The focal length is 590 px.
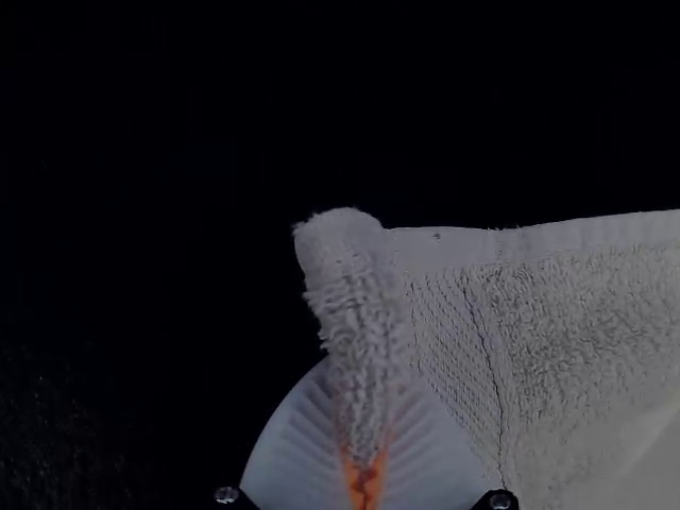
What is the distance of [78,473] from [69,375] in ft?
0.138

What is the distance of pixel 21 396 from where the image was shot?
200mm

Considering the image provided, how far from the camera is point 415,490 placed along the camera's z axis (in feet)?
0.307

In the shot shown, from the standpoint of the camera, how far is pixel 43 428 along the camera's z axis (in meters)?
0.200

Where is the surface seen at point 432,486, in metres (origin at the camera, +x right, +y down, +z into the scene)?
(0.011, 0.038, 0.094)

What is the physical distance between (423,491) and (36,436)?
187mm

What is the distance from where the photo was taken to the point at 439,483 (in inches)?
3.72

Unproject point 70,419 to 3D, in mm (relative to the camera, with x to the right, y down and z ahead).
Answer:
(-124, 64, 204)

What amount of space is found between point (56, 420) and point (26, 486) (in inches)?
1.50

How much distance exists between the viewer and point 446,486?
9.4 cm

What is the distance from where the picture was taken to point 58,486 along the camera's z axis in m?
0.197

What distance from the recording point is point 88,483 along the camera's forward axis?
0.201 meters

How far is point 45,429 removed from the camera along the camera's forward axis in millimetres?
200

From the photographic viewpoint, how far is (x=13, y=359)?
0.202 m

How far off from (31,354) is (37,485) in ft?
0.190

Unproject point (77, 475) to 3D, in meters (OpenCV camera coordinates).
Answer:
(-0.123, 0.088, 0.200)

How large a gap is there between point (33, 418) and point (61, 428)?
1.4 cm
